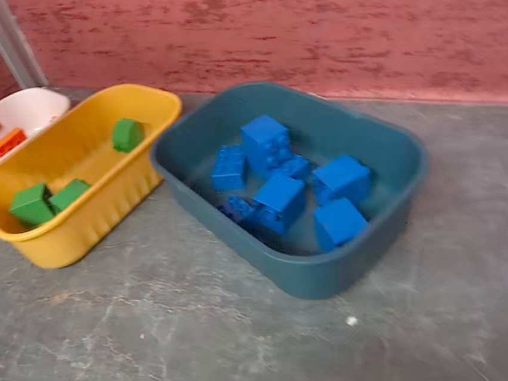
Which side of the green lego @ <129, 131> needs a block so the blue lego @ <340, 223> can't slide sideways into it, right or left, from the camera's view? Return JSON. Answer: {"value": "right"}
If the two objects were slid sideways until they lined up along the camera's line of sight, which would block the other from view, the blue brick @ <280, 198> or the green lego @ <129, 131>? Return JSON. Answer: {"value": "the blue brick"}
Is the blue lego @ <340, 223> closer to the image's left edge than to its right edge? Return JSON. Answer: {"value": "no"}
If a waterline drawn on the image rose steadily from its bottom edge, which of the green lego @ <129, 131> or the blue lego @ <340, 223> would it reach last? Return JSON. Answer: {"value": "the green lego"}
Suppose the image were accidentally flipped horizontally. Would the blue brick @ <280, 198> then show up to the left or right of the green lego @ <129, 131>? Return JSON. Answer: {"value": "left"}
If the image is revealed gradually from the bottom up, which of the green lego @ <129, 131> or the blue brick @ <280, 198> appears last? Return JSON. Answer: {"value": "the green lego"}
